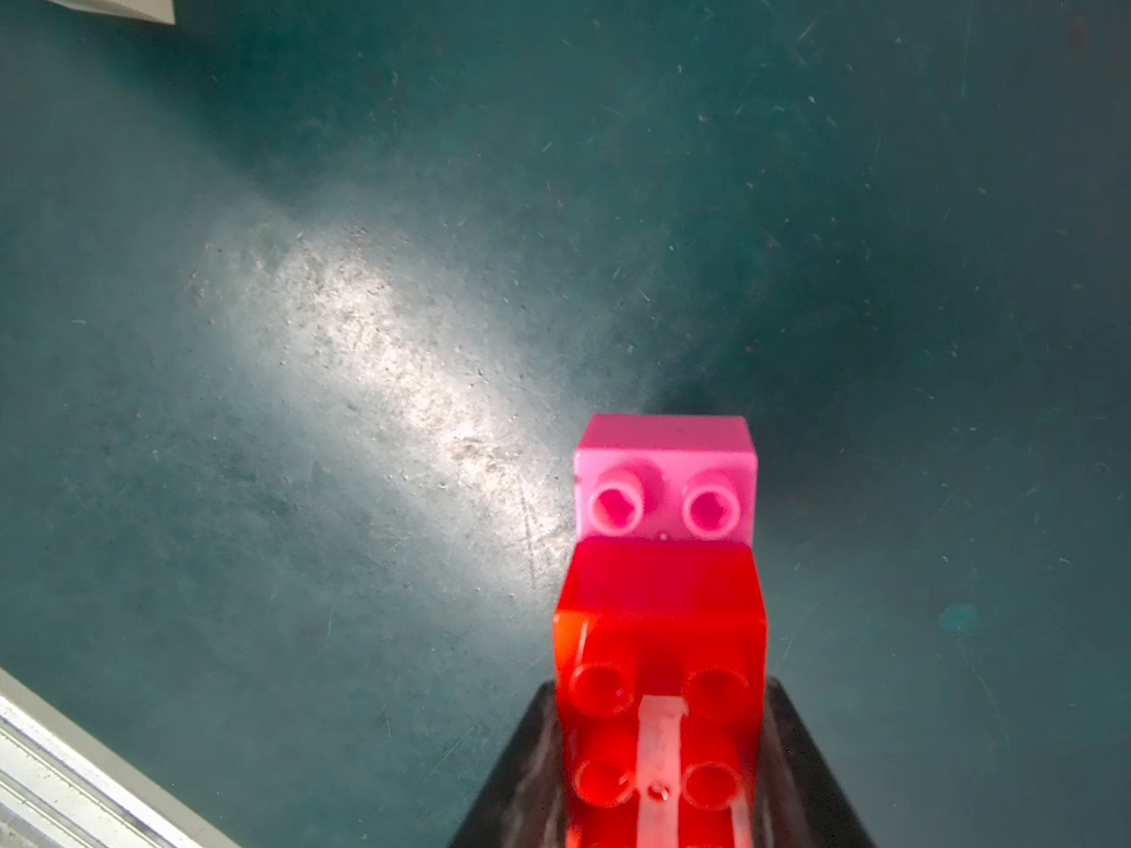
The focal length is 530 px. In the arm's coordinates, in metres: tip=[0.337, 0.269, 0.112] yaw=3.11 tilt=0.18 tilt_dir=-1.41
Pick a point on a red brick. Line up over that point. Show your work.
Red brick: pixel (658, 644)
Going straight down, the gripper lands at: (646, 715)
Error right in the picture ≈ 0.002 m
Error up in the picture ≈ 0.025 m
Picture right, in the arm's axes = (cos(yaw), sin(yaw)) = (cos(3.11), sin(3.11)) = (-1.000, 0.032)
Picture up, in the arm's axes = (-sin(yaw), cos(yaw)) = (-0.032, -1.000)
Move = error right * picture right + error up * picture up = 0.002 * (-1.000, 0.032) + 0.025 * (-0.032, -1.000) = (-0.003, -0.025) m
Goal = tip + move = (0.337, 0.269) + (-0.003, -0.025) = (0.334, 0.244) m
Length of the move = sqrt((-0.003)^2 + (-0.025)^2) = 0.025 m
Lined up before moving (within 0.02 m)? 0.025 >= 0.02, so no
